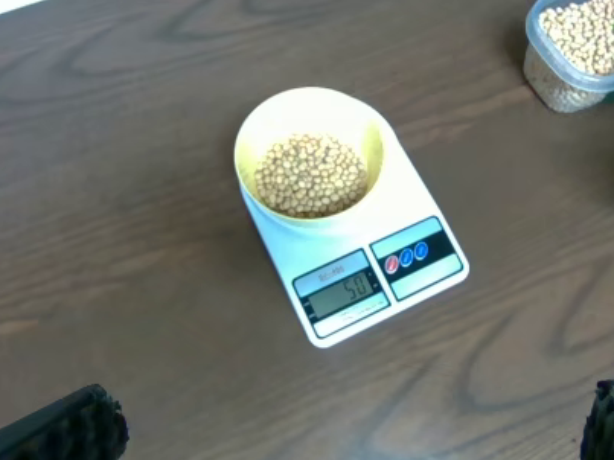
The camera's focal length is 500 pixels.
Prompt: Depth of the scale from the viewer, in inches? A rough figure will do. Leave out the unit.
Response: 17

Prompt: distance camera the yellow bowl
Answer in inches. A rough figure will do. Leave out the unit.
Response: 16

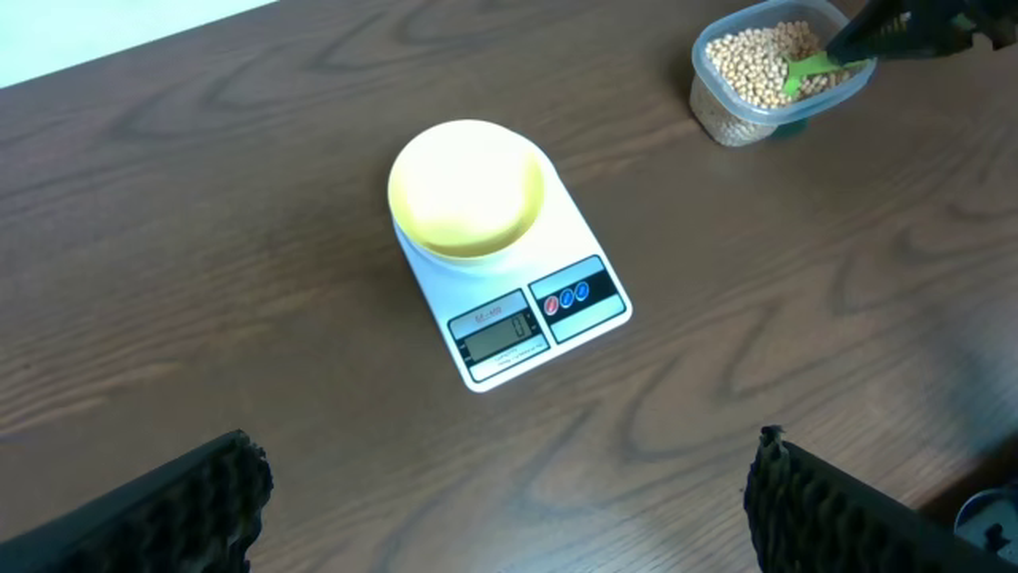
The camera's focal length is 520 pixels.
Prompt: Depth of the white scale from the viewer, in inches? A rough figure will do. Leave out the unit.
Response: 17

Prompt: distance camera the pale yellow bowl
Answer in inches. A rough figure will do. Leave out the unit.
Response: 17

